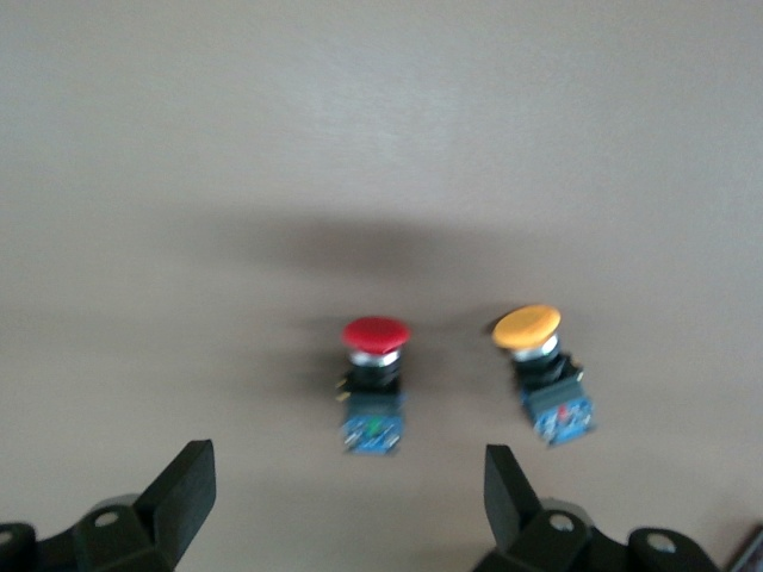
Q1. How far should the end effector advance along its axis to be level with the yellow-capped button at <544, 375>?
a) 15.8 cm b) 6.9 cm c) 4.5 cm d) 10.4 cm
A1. d

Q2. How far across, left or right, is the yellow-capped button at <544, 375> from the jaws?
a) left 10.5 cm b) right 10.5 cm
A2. b

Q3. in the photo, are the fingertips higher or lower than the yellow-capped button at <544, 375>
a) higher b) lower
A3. b

